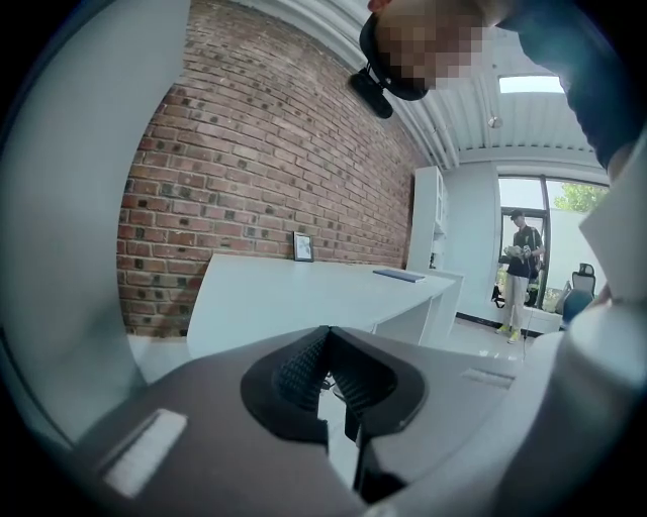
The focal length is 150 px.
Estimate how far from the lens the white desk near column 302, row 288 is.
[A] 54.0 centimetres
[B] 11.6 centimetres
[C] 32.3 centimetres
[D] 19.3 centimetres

C

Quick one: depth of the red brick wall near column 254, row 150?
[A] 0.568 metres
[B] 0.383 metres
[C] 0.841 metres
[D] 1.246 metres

A

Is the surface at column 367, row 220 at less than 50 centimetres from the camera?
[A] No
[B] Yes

A

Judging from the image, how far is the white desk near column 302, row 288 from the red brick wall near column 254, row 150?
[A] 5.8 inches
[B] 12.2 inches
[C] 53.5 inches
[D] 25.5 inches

D

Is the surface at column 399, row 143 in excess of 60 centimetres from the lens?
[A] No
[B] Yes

B

